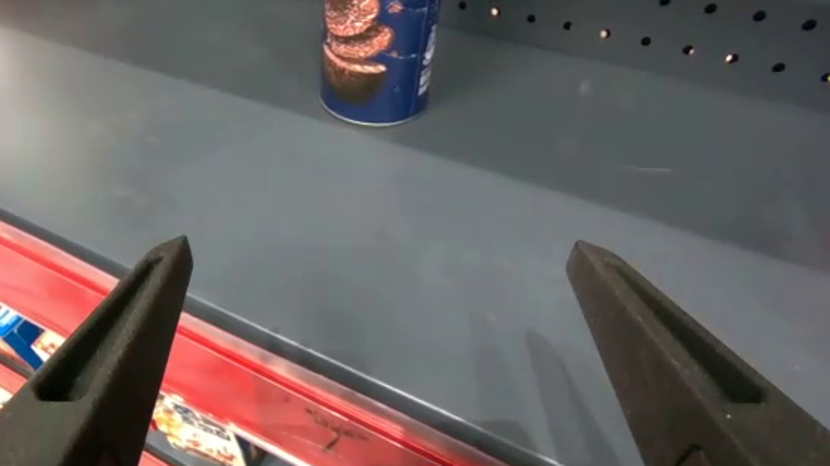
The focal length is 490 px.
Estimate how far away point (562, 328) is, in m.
0.195
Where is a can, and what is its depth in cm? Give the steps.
Location: (378, 30)
Edge pixels: (323, 59), (431, 64)
Apparent size = √((431 − 323)² + (64 − 59)²) = 108 px
True size ≈ 5.7 cm
Depth = focal length × true size / apparent size = 490 × 5.7 / 108 = 25.9 cm
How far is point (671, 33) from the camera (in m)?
0.312
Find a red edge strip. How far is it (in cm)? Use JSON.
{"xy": [348, 439], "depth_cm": 17.3}
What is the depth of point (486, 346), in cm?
18.9
